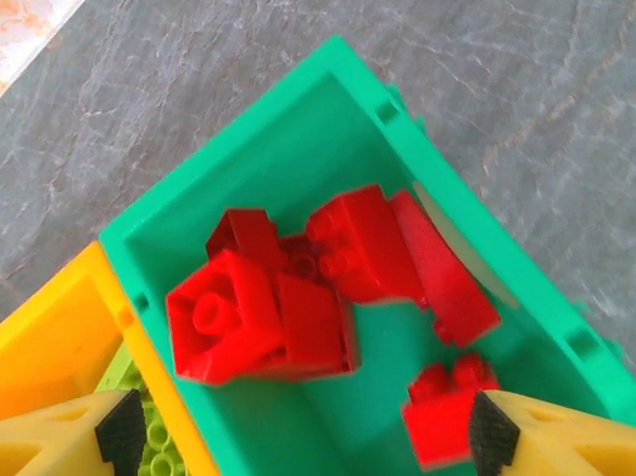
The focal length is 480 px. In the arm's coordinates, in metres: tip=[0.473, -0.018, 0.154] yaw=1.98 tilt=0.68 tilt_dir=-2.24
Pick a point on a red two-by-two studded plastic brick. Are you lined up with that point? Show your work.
Red two-by-two studded plastic brick: at (436, 414)
Where the gripper would land if lowered straight down: (411, 347)
Gap right in the picture ≈ 0.016 m
Gap up in the picture ≈ -0.015 m
Picture right, in the arm's axes = (cos(yaw), sin(yaw)) = (cos(1.98), sin(1.98)) = (-0.398, 0.917)
Picture up, in the arm's axes = (-sin(yaw), cos(yaw)) = (-0.917, -0.398)
Move = gap right × picture right + gap up × picture up = 0.016 × (-0.398, 0.917) + (-0.015) × (-0.917, -0.398) = (0.007, 0.021) m
Target = tip + move = (0.473, -0.018) + (0.007, 0.021) = (0.480, 0.003) m
Distance to move = √(0.007² + 0.021²) = 0.022 m
Lined up (within 0.02 m)? 0.022 ≥ 0.02, so no
